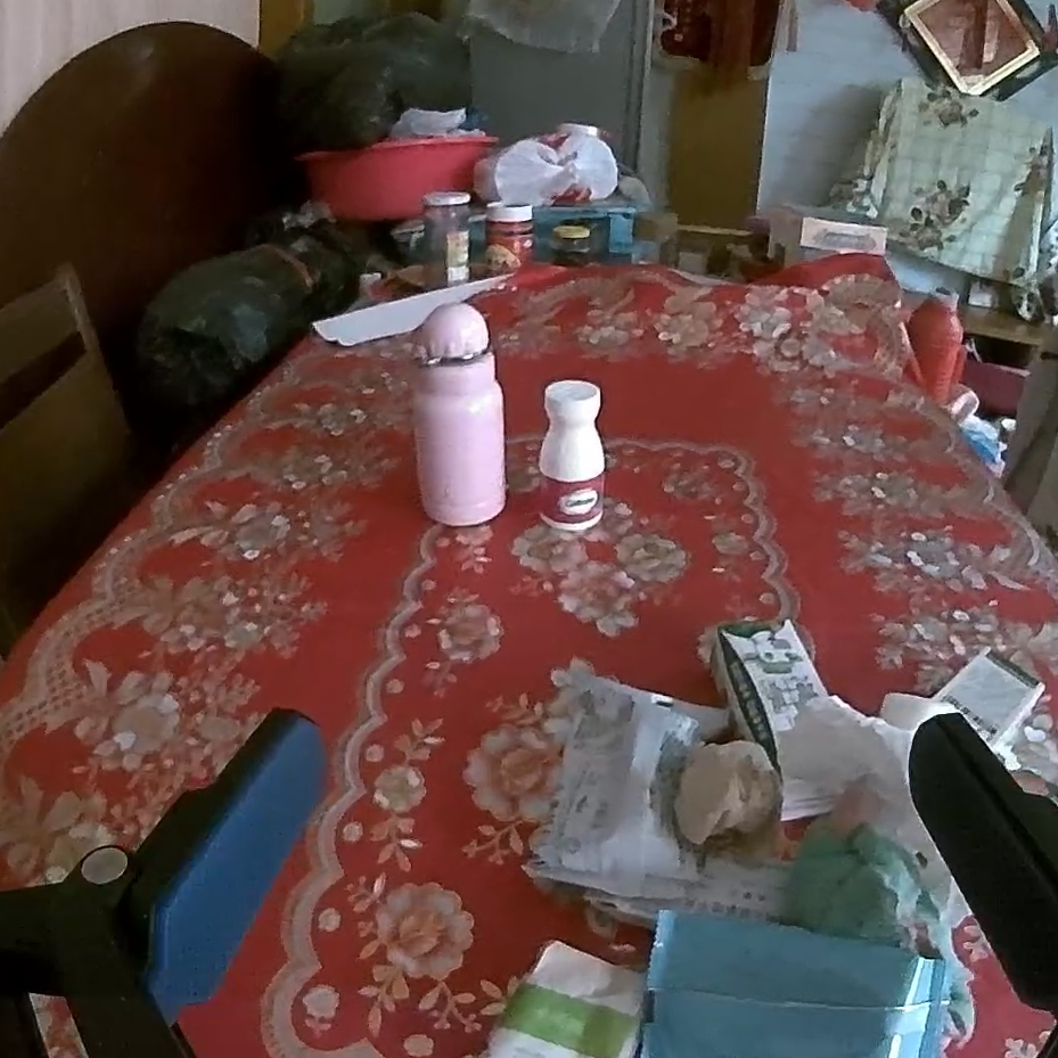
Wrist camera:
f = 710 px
The pink bottle at pixel (458, 419) is roughly 0.06 meters across.
The segment joining the white bottle at pixel (572, 460) and the pink bottle at pixel (458, 419) has a length of 0.09 meters.
In this image, the depth of the white bottle at pixel (572, 460) is roughly 0.51 meters.
The z-distance from the camera to the pink bottle at pixel (458, 419) is 0.49 meters.
